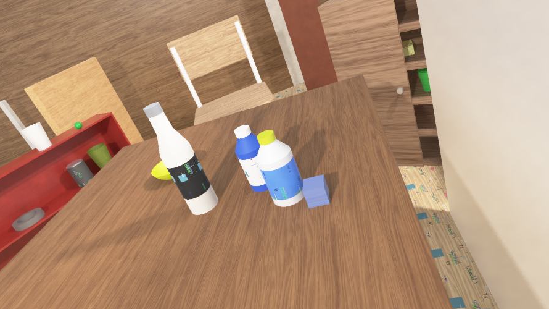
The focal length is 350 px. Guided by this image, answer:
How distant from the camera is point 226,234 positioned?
62.3 centimetres

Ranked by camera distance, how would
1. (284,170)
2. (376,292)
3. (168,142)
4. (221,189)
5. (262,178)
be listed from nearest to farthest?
(376,292), (284,170), (168,142), (262,178), (221,189)

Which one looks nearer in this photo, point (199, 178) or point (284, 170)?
point (284, 170)

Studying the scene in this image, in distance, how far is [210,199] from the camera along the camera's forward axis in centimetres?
70.8

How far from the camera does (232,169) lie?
0.840 m

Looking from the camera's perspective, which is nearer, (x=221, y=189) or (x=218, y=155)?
(x=221, y=189)

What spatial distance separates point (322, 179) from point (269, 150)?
0.336 feet

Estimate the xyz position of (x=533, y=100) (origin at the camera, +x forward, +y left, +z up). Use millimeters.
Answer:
(487, -356, 74)

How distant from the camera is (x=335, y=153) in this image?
0.733 metres

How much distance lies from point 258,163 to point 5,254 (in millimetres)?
1423

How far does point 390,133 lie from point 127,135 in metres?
1.929

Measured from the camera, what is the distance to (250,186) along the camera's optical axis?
2.417 feet

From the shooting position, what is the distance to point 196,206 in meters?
0.702

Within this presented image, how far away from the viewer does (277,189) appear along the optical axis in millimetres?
617

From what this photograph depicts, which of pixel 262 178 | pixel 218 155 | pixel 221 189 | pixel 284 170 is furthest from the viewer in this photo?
pixel 218 155

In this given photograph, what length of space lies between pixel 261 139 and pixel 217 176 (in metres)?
0.278

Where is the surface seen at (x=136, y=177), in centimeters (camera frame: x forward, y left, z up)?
(100.6, 39.2, -6.6)

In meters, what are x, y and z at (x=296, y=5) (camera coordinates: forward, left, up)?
(2.389, -0.147, 1.005)

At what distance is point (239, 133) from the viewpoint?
0.663m

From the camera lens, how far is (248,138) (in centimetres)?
66.8

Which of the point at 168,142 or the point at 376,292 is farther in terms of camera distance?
the point at 168,142

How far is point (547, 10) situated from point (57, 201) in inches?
68.45

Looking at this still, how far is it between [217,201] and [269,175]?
0.174 meters
